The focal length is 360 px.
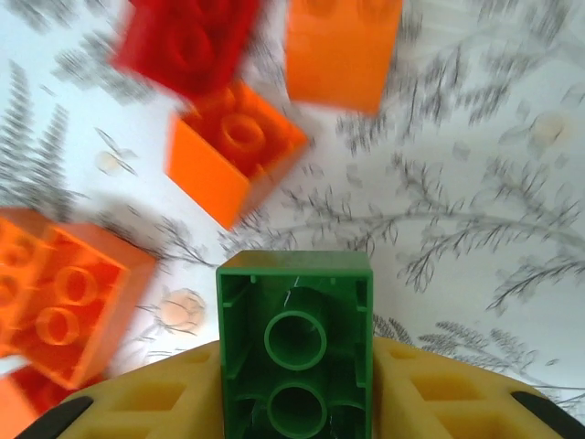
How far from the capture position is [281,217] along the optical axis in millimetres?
132

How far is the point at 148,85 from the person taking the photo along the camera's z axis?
138mm

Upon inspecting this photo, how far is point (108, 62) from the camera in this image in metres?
0.140

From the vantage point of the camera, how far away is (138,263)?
0.123 metres

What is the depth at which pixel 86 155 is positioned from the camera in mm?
143

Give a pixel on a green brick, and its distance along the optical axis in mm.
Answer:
(294, 343), 81 mm

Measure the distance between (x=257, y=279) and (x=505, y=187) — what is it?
0.091 meters

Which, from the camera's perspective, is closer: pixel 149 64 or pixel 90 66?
pixel 149 64

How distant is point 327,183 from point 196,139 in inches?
1.91

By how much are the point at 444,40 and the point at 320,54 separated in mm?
49

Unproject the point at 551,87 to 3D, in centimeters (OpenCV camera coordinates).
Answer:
(8.5, -4.4, 11.8)

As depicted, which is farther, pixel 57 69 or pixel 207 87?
pixel 57 69

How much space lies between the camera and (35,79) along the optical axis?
0.145 m

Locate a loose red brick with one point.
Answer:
(187,41)

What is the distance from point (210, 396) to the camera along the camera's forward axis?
0.224ft

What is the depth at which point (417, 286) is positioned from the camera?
12.5 cm

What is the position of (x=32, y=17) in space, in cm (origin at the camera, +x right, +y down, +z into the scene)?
(-10.7, -8.2, 14.5)

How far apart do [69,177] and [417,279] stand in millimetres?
141

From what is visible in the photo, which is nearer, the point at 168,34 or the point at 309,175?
the point at 168,34

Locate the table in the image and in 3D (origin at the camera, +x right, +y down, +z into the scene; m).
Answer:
(475, 183), at (0.062, -0.012, 0.122)
